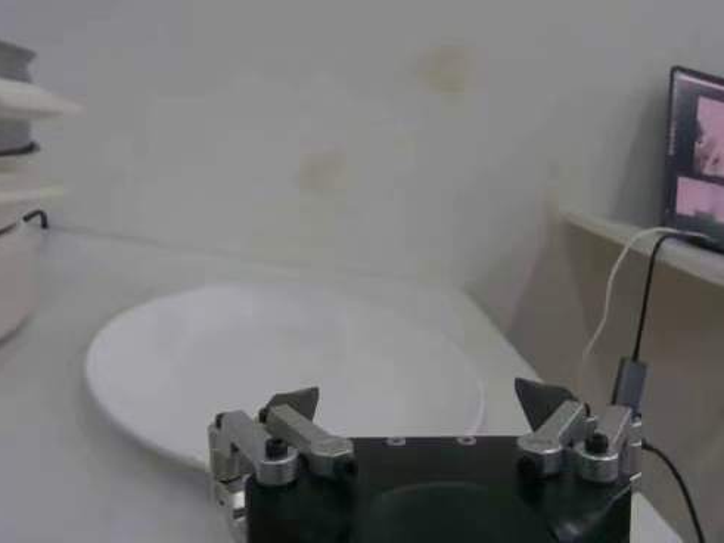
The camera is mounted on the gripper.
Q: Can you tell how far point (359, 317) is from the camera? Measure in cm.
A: 53.6 centimetres
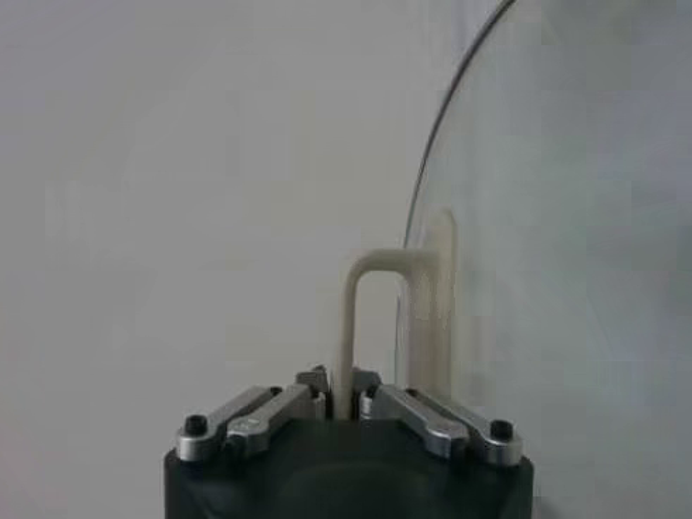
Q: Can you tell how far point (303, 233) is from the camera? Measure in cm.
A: 56.4 centimetres
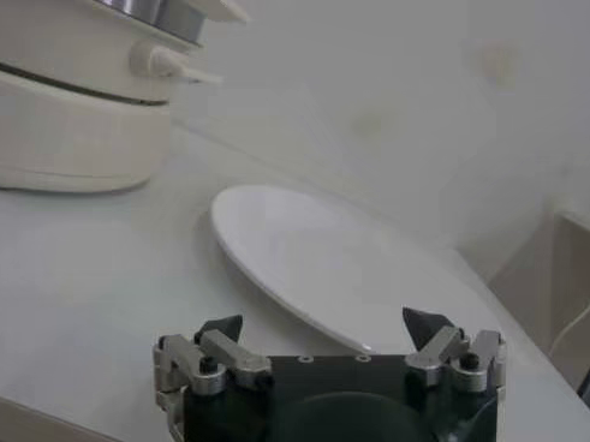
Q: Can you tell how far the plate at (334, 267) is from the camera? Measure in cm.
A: 41.4 centimetres
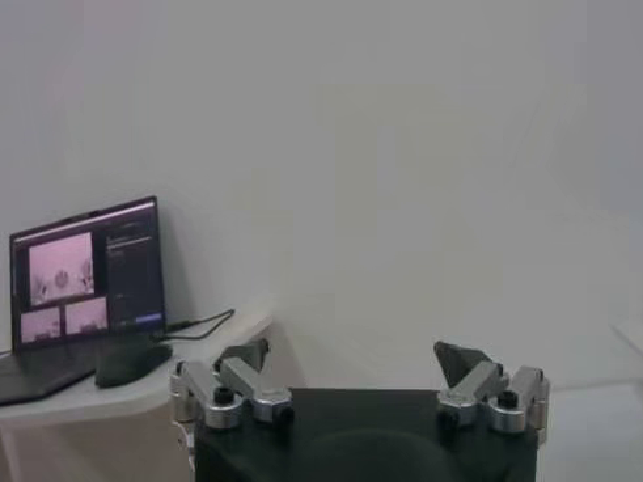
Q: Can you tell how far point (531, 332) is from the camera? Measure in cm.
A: 67.6 centimetres
